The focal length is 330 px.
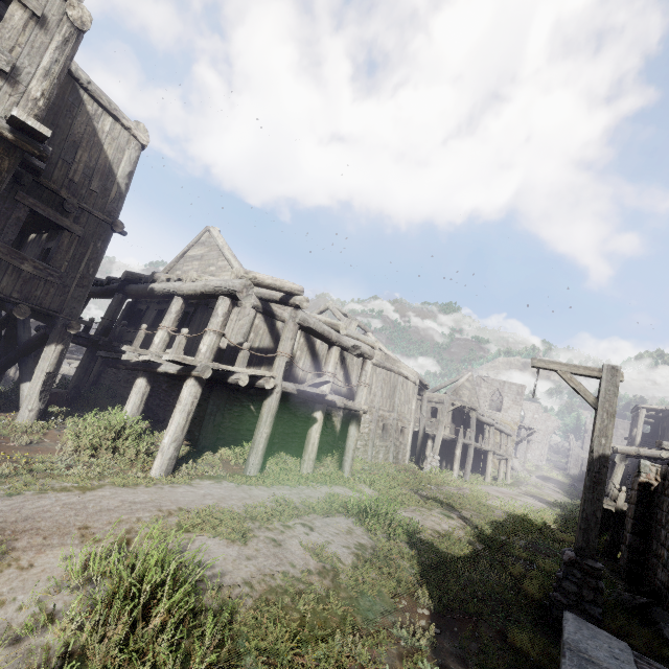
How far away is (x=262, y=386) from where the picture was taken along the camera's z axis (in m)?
9.11

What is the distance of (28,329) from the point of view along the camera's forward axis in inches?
416

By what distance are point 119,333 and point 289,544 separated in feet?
31.2

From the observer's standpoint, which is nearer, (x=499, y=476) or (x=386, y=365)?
(x=386, y=365)

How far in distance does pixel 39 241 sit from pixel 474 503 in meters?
19.7

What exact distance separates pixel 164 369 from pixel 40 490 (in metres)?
3.71

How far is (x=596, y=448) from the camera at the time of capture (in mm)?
6305

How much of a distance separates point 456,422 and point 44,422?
27.4m

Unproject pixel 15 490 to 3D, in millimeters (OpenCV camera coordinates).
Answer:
(-4561, 2232, 4777)

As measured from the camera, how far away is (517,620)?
5586mm

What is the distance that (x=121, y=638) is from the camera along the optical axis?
2842mm

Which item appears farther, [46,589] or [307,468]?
[307,468]

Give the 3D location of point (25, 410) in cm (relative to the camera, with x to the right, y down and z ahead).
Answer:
(-733, 180, 794)

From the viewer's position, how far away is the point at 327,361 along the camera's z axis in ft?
38.4

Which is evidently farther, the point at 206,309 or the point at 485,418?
the point at 485,418

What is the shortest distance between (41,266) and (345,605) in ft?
30.7

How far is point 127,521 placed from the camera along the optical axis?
4793mm

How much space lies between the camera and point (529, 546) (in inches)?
417

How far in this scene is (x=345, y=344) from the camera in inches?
476

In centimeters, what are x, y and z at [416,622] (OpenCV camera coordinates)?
(117, 412, 479)

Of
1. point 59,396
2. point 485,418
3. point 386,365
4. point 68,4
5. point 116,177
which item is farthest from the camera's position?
point 485,418

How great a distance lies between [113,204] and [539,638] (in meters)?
12.8

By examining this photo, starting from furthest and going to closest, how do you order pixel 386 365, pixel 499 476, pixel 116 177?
1. pixel 499 476
2. pixel 386 365
3. pixel 116 177
